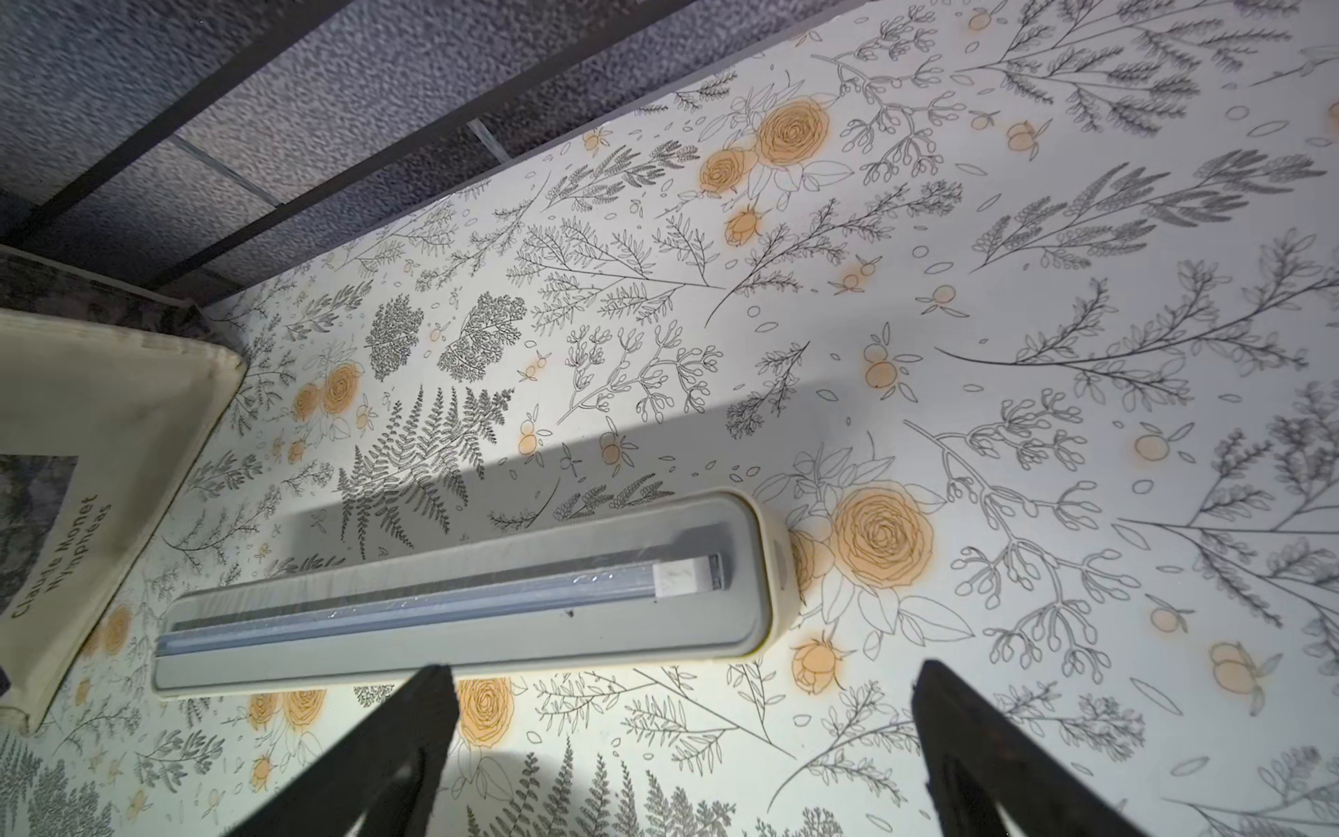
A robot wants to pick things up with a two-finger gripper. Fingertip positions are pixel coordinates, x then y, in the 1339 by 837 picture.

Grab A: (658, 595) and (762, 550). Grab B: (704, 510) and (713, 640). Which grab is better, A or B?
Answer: B

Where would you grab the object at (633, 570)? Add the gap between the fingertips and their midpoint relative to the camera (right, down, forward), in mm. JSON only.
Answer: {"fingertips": [[671, 511], [678, 647]], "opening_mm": 41, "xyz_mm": [0, 50, 161]}

